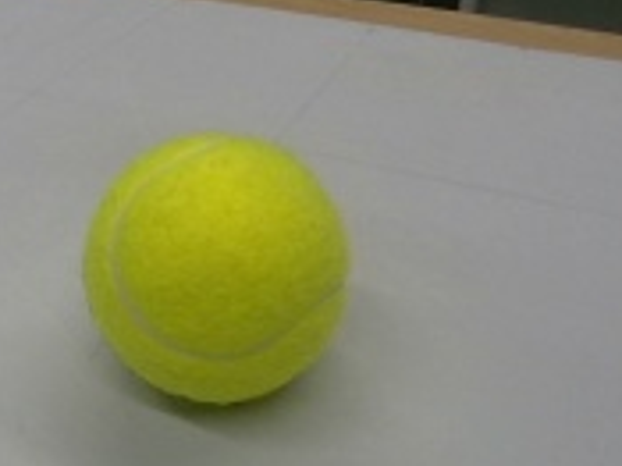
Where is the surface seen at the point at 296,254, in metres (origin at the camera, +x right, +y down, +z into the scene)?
(-0.004, 0.005, 0.171)

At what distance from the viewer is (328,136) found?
327 mm

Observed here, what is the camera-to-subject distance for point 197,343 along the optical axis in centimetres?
16.8

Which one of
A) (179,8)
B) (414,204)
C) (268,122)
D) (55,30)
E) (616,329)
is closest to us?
(616,329)

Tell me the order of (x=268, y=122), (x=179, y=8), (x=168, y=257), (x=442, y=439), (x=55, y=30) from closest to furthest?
(x=168, y=257)
(x=442, y=439)
(x=268, y=122)
(x=55, y=30)
(x=179, y=8)

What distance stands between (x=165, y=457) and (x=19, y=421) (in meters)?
0.040

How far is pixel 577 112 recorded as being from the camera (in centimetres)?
36.1

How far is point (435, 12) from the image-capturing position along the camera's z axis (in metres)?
0.473

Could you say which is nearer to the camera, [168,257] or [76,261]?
[168,257]

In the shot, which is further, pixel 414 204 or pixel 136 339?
pixel 414 204

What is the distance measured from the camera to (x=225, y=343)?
0.551 ft

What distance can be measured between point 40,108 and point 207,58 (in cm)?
9.4

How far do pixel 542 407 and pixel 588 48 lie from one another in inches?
11.23

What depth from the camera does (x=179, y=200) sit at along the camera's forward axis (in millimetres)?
166

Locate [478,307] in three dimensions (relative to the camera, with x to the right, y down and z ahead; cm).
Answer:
(5.0, 2.3, 24.5)

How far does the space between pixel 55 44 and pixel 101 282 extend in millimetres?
257

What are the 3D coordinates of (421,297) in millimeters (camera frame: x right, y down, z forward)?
(33, 20, 247)

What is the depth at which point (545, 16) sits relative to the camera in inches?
61.03

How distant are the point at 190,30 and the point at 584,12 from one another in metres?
1.288

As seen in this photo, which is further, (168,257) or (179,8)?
(179,8)

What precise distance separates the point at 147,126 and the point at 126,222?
16.4cm

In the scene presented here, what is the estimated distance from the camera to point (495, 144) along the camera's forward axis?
33.1 centimetres

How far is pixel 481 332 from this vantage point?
0.771 ft
